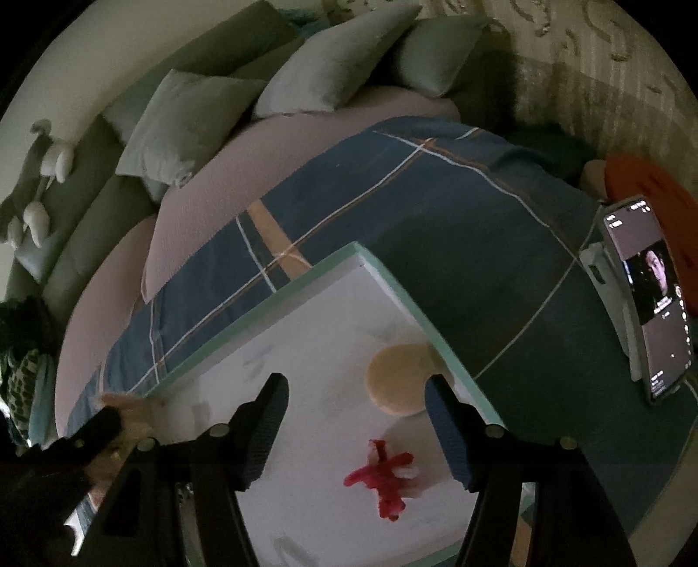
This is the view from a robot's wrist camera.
Q: Of the small red toy seen at column 384, row 480 and the surface at column 444, row 410, is the latter farther from the camera? Format: JSON
A: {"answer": false}
Q: Where along the depth axis is the white tray seen at column 306, row 332, counting from the camera? Give it in inches. Format: JSON
A: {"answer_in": 9.0}
Q: Would you say the surface at column 189, row 196 or the surface at column 428, row 235 is farther from the camera? Format: JSON
A: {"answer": "surface at column 189, row 196"}
Q: How far does the camera sit from the surface at column 422, row 342? Give it in inches. Format: JSON
A: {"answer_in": 7.7}
Q: If I'm looking through this camera, how far away is the surface at column 401, row 257? Give it in inches. Format: JSON
A: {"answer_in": 9.1}
Q: closest to cam between the surface at column 347, row 141 and the surface at column 556, row 333? Format: JSON
A: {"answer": "surface at column 556, row 333"}
